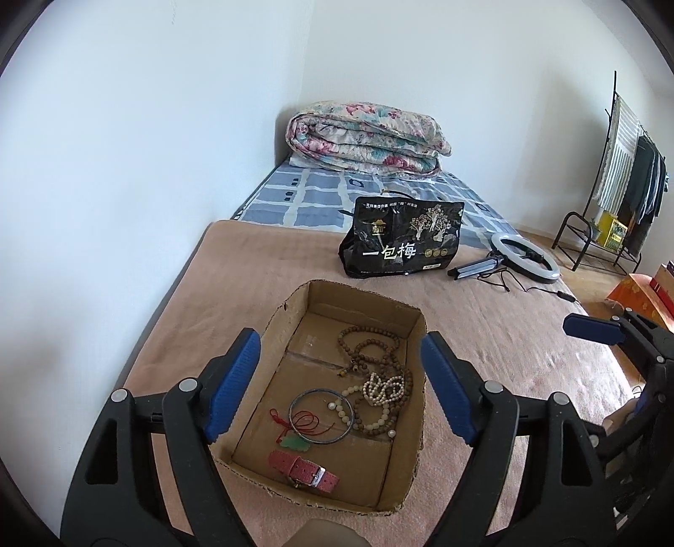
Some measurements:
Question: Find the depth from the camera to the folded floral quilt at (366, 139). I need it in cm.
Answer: About 103.6 cm.

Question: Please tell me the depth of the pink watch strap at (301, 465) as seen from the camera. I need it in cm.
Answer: About 16.0 cm.

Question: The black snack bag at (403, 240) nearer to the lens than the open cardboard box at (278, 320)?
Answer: No.

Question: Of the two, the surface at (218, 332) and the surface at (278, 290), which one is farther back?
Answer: The surface at (278, 290).

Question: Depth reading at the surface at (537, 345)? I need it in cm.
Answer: About 36.5 cm.

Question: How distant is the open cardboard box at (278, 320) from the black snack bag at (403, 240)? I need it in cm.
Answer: About 27.8 cm.

